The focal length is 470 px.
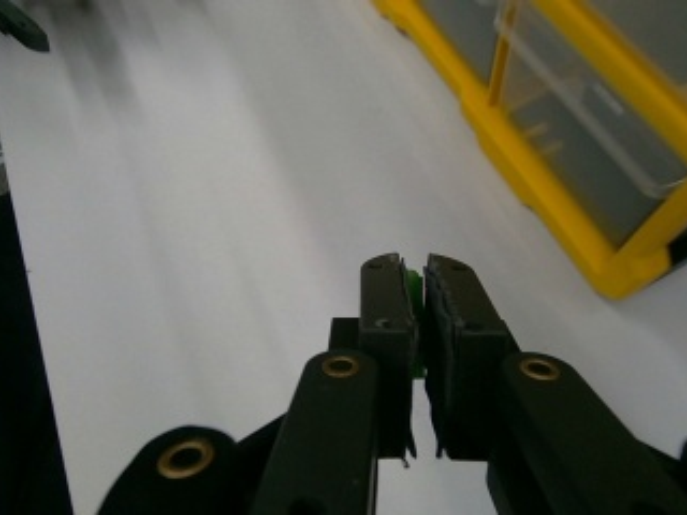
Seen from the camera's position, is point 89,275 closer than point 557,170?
No

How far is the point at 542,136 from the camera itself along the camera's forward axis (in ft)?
0.821

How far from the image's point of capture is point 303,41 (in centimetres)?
36.1

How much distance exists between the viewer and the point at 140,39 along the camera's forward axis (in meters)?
0.392

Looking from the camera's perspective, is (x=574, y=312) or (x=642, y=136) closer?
(x=642, y=136)

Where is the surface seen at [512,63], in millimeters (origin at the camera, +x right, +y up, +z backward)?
(90, 103, -243)

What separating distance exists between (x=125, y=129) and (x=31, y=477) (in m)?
0.260

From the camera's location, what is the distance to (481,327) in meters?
0.075

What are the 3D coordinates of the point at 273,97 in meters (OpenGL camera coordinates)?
(-0.050, 0.116, -0.343)

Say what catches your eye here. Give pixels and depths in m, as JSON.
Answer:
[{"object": "case", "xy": [600, 247], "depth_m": 0.236}]

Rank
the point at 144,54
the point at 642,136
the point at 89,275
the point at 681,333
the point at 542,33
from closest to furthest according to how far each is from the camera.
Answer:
the point at 642,136
the point at 542,33
the point at 681,333
the point at 89,275
the point at 144,54

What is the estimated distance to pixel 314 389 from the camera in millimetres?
65

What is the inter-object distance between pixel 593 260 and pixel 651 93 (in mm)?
98

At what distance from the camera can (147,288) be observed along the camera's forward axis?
11.70 inches

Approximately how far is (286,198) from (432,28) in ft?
0.501

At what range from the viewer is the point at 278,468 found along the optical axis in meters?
0.052

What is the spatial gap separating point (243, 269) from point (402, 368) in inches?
8.94

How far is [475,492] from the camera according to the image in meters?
0.222
